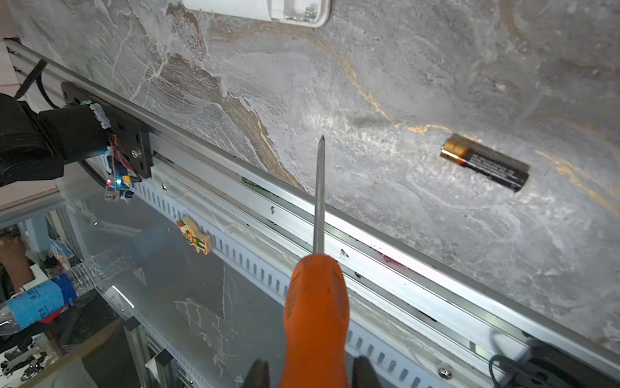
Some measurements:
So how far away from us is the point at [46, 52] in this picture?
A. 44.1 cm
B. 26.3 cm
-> A
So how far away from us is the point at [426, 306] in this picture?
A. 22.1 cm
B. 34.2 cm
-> A
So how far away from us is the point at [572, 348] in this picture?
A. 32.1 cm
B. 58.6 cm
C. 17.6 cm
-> C
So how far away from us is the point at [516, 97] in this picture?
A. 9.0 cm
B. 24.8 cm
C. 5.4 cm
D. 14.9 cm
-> D
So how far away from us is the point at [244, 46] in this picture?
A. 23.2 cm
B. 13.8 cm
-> A
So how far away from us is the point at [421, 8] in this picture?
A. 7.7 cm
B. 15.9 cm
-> B
